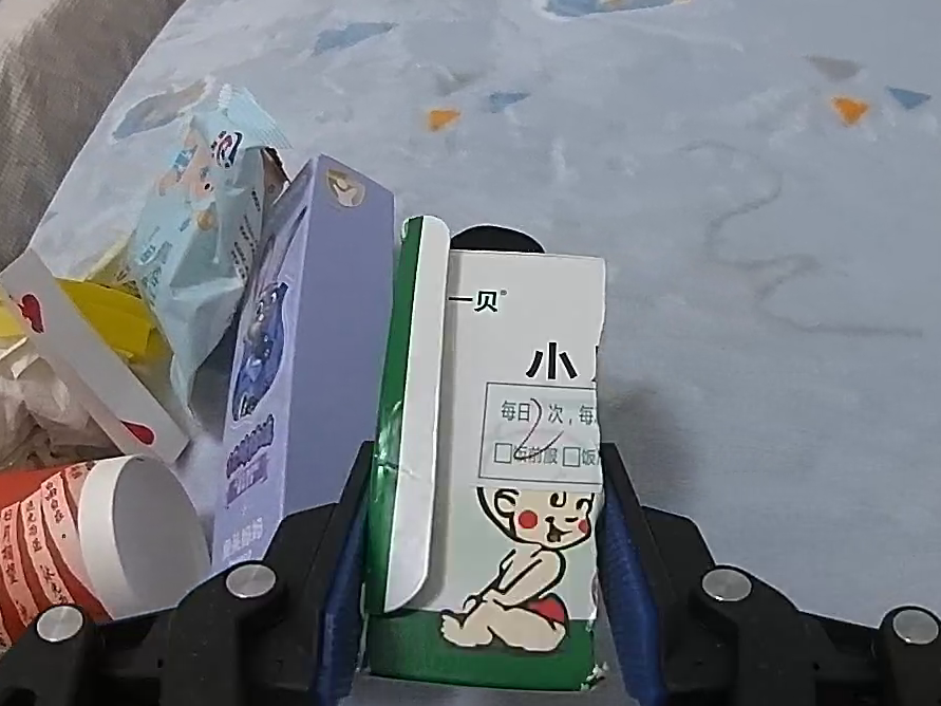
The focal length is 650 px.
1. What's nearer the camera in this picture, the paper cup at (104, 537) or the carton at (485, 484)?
The carton
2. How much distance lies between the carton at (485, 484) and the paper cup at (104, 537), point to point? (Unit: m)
0.099 m
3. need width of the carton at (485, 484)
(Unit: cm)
3.5 cm
